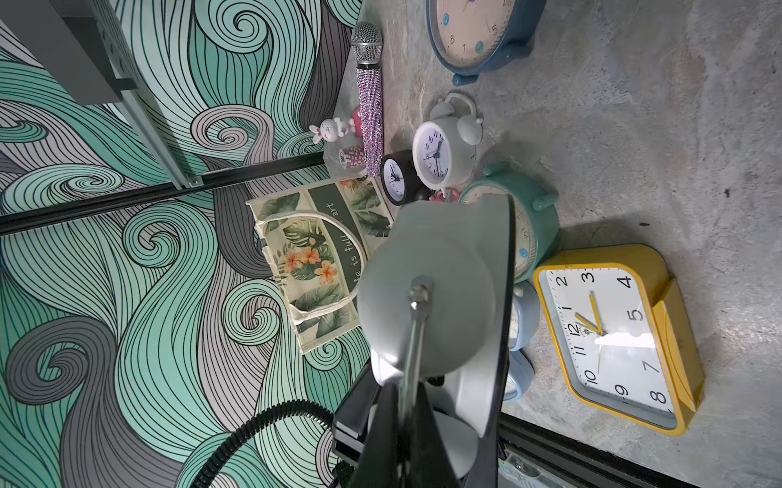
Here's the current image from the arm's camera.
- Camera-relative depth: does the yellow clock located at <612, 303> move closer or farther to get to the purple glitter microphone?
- farther
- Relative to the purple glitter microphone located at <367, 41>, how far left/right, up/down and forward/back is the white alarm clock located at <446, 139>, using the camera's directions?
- right: 0.109 meters, down: 0.177 meters, back: 0.090 meters
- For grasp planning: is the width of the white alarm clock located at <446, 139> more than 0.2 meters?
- no
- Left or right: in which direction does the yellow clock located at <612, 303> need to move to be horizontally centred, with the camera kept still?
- left
